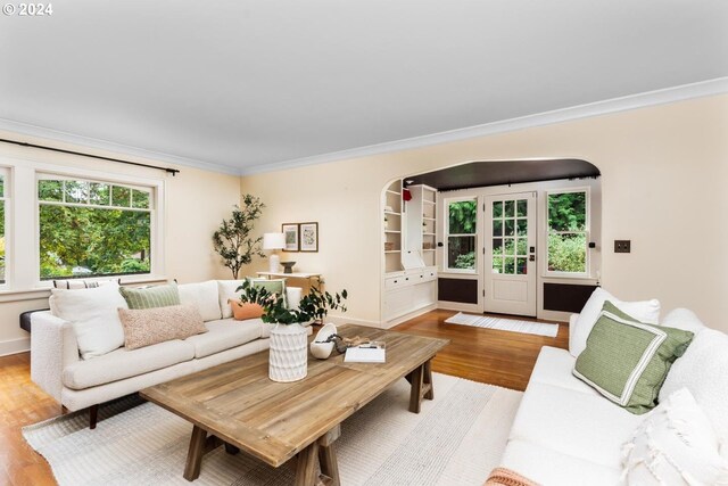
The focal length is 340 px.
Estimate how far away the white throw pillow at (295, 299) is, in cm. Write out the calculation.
Edges: (294, 286), (294, 309)
Physical size ≈ 24.8 cm
Size in the image = 309 - 286 = 23 px
Distance from the camera = focal length × physical size / size in the image = 340 × 24.8 / 23 = 366.6 cm
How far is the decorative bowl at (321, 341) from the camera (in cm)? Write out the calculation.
Edges: (334, 324), (315, 358)
Physical size ≈ 25.4 cm
Size in the image = √((334 - 315)² + (358 - 324)²) = 39 px
Distance from the camera = focal length × physical size / size in the image = 340 × 25.4 / 39 = 221.4 cm
